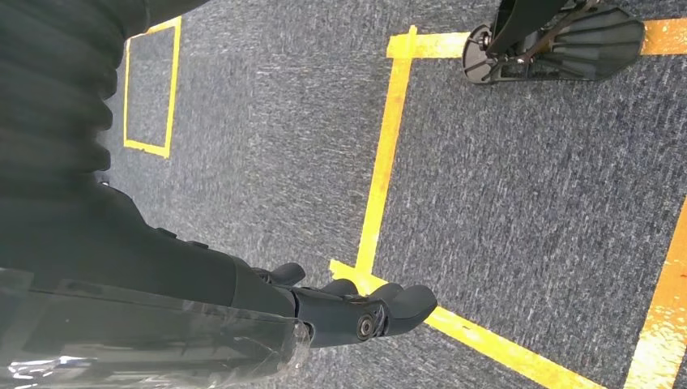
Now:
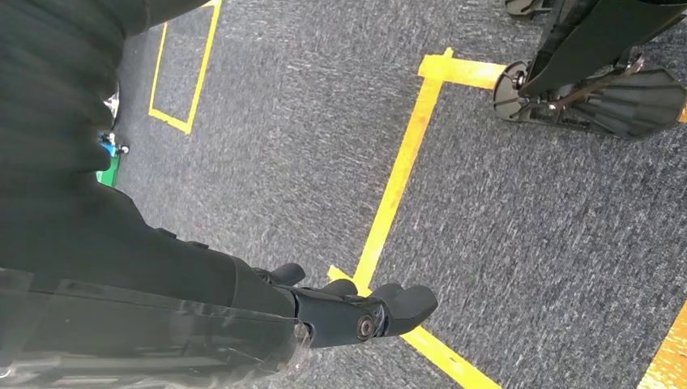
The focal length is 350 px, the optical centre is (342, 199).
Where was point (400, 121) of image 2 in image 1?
[376, 104]
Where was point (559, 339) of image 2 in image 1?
[565, 286]
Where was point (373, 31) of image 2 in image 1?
[336, 22]
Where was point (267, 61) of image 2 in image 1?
[236, 70]
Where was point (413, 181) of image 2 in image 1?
[399, 161]
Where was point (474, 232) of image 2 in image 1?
[466, 199]
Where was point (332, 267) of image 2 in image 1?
[332, 260]
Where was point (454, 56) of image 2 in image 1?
[419, 32]
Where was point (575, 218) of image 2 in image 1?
[560, 165]
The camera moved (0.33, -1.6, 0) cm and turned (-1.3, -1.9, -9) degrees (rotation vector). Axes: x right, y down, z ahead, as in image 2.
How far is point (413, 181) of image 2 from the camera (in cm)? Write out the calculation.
In image 1: (399, 161)
Lens distortion: small
Corrected for the turn = (399, 161) rotated by (1.3, 1.9, 9) degrees = (417, 163)
Parallax in y = 163 − 181 = -18 px
Pixels from centre = 163 − 199 = -36 px
Depth = (focal length × move down − pixels from centre × move ahead) ÷ parallax = (350 × (-1.6) − (-36) × 0) ÷ (-18) = (-560 − 0) ÷ (-18) = -560 ÷ (-18) = 31.1 cm
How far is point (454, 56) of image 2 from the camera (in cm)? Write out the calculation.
In image 1: (419, 32)
Lens distortion: small
Corrected for the turn = (419, 32) rotated by (1.3, 1.9, 9) degrees = (459, 36)
Parallax in y = 36 − 56 = -20 px
Pixels from centre = 36 − 199 = -163 px
Depth = (focal length × move down − pixels from centre × move ahead) ÷ parallax = (350 × (-1.6) − (-163) × 0) ÷ (-20) = (-560 − 0) ÷ (-20) = -560 ÷ (-20) = 28.0 cm
